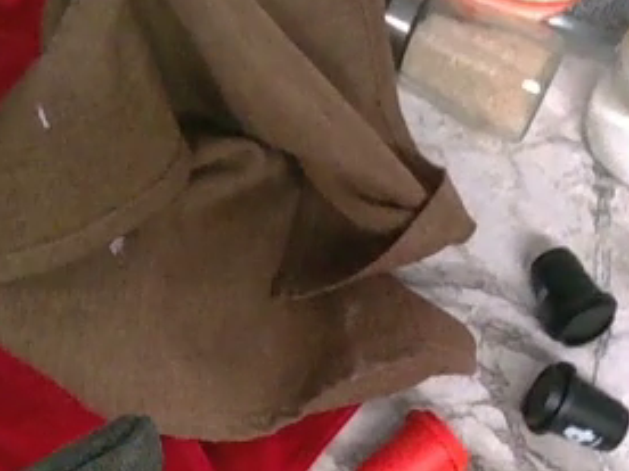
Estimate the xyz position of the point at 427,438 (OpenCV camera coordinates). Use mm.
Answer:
(47, 85, 365)

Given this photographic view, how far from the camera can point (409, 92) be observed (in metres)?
0.501

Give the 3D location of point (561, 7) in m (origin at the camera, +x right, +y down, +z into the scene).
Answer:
(0.137, -0.125, 0.495)

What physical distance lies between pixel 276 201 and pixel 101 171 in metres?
0.120

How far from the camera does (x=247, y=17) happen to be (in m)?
0.345

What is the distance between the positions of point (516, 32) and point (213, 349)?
23.8 cm

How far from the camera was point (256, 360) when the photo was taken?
1.279ft

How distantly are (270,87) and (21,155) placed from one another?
0.320 ft

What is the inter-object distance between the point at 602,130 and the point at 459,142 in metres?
0.080

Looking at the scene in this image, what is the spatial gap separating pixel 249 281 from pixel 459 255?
115 millimetres

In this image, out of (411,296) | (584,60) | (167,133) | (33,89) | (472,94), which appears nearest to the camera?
(33,89)

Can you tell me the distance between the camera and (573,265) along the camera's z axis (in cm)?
42.8

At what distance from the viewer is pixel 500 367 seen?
422 mm

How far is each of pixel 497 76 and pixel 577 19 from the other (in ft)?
0.517

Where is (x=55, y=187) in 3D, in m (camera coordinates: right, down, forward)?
(-0.085, -0.015, 0.311)

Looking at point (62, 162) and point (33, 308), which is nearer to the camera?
point (62, 162)

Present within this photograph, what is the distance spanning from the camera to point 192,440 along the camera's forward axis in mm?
366

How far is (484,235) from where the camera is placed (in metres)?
0.463

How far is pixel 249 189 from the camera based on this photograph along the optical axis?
1.306ft

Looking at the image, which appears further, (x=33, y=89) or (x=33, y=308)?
(x=33, y=308)

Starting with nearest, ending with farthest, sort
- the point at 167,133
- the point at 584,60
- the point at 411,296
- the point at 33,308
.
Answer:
1. the point at 167,133
2. the point at 33,308
3. the point at 411,296
4. the point at 584,60

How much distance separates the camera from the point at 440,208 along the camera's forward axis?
0.374 metres

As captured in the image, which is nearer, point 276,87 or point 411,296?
point 276,87
